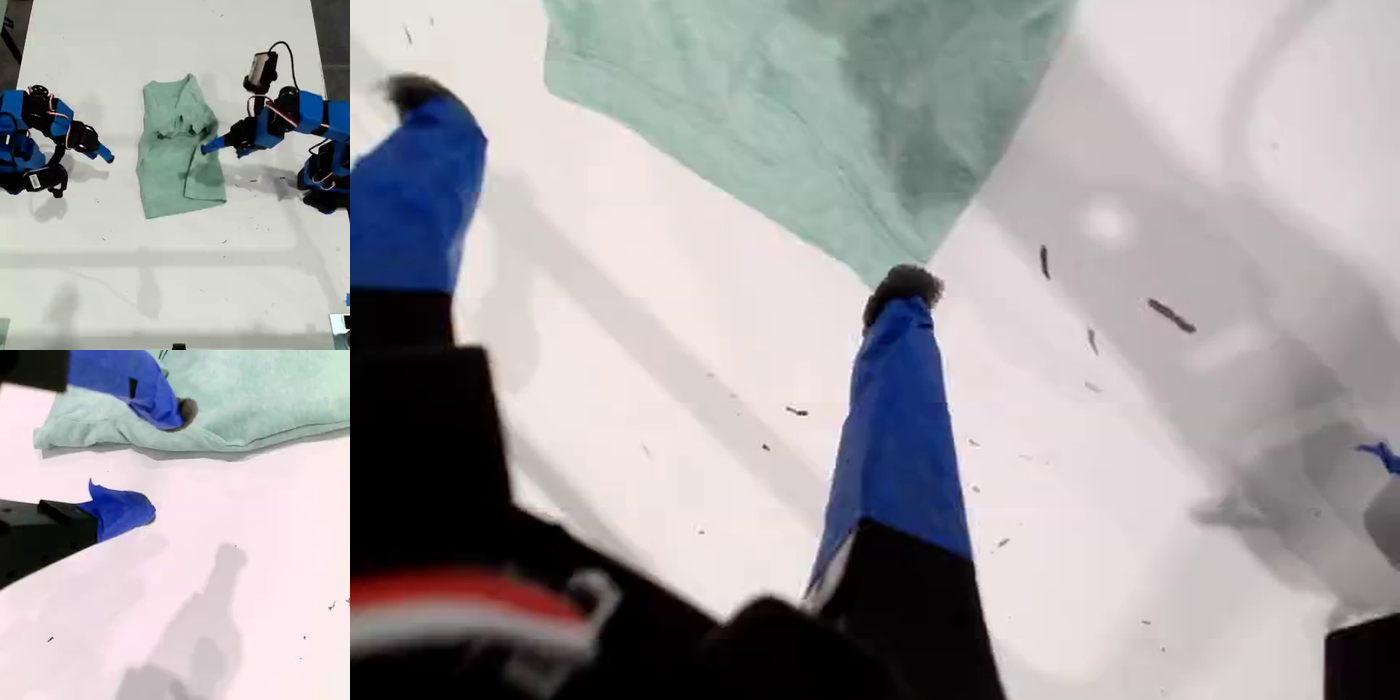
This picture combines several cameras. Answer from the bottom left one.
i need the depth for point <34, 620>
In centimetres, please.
19.3 cm
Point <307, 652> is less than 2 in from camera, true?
no
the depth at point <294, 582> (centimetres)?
12.5 cm
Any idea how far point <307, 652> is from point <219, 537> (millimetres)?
65 mm
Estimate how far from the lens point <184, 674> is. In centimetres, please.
13.0 cm
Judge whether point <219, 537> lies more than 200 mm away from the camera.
no
